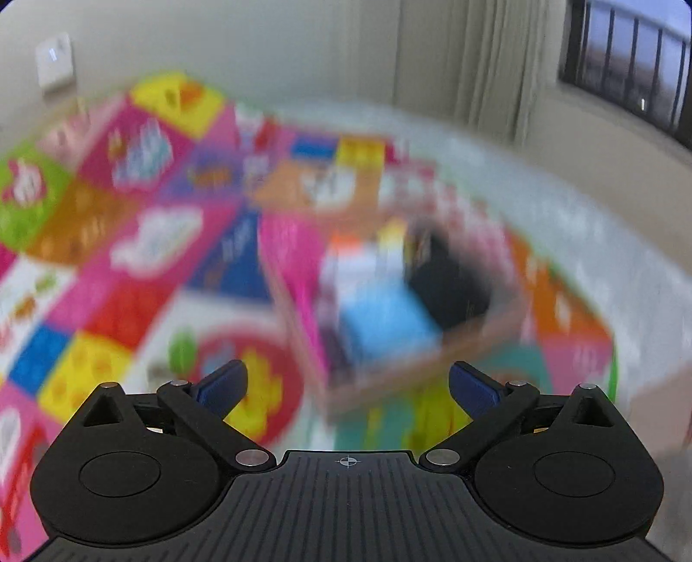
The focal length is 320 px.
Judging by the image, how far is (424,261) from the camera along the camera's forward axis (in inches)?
11.22

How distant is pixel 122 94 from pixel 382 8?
1159 millimetres

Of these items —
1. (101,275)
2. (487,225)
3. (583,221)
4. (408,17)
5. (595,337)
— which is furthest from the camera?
(408,17)

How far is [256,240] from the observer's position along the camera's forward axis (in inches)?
15.74

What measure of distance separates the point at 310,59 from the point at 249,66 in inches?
9.96

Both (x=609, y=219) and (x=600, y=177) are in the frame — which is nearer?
(x=609, y=219)

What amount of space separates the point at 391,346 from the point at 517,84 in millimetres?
1639

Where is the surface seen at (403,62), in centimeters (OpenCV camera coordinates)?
(26.4, -105.1, 125.0)

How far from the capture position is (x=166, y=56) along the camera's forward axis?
757 mm

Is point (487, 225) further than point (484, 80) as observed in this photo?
No

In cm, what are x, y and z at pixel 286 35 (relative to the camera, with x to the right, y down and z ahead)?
(-23.5, -94.8, 94.1)

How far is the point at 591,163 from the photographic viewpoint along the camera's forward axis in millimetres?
1129

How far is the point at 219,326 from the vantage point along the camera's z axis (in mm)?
294

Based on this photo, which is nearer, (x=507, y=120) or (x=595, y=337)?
(x=595, y=337)

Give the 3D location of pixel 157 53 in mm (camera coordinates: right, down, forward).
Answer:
(-648, -780, 730)

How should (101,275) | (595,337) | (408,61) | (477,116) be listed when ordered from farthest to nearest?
(477,116) > (408,61) > (101,275) > (595,337)

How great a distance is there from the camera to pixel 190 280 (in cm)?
33.9

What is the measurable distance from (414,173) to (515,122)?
120.8 centimetres

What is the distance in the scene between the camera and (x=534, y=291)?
0.343m

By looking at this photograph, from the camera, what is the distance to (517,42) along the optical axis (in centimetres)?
109.1

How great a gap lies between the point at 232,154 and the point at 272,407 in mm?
552

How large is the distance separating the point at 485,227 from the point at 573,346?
0.747 feet

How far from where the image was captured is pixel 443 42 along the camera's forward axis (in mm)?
1265
